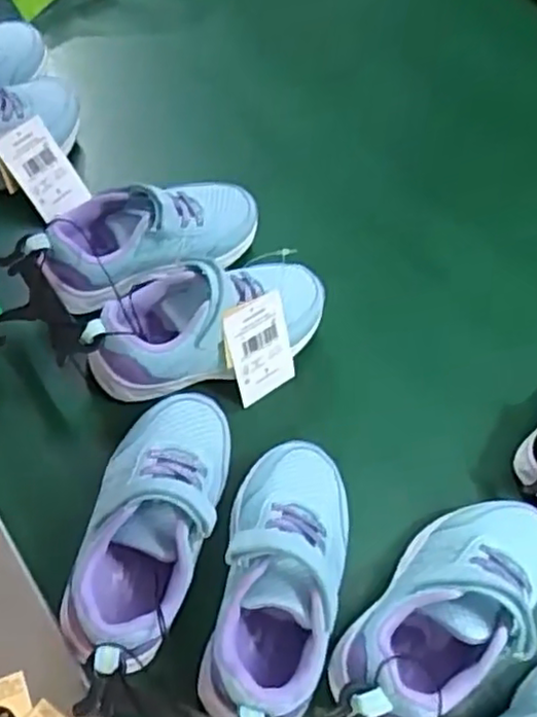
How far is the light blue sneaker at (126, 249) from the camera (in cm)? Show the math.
Edge pixels: (42, 271), (254, 200)
Physical size across the line of sight ≈ 16.8 cm
Size in the image = √((254 − 42)² + (271 − 200)²) = 224 px
Focal length ≈ 700 px
Depth = focal length × physical size / size in the image = 700 × 16.8 / 224 = 52.5 cm
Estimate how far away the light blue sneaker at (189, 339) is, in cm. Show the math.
Edge pixels: (87, 353), (325, 291)
Physical size across the line of sight ≈ 17.3 cm
Size in the image = √((325 − 87)² + (353 − 291)²) = 246 px
Depth = focal length × physical size / size in the image = 700 × 17.3 / 246 = 49.2 cm
